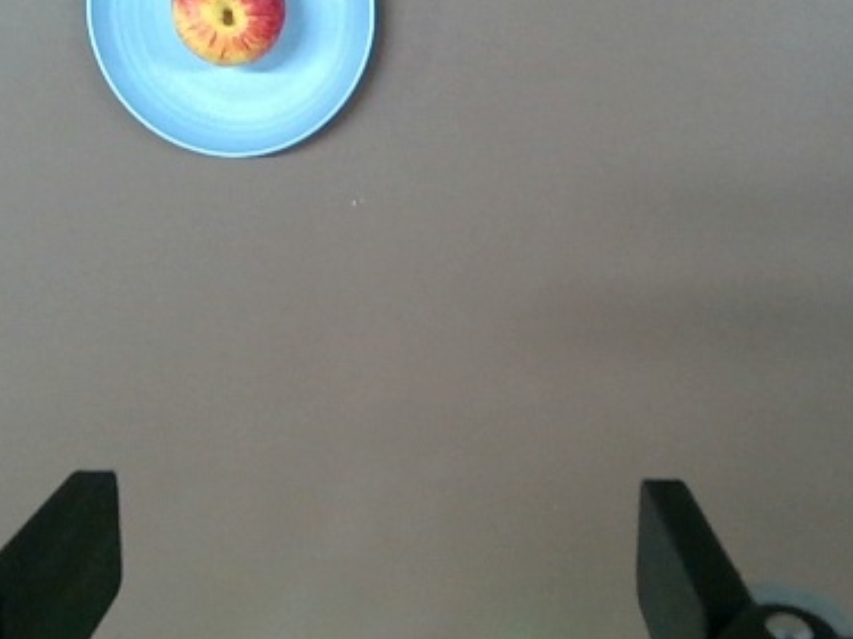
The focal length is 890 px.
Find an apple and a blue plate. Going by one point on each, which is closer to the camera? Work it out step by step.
Apple: at (229, 3), depth: about 56.1 cm
Blue plate: at (263, 106), depth: about 62.7 cm
Depths: 56.1 < 62.7
Closer to the camera: apple
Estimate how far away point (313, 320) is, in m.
0.661
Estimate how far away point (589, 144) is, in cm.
62.8
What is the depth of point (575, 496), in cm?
67.5
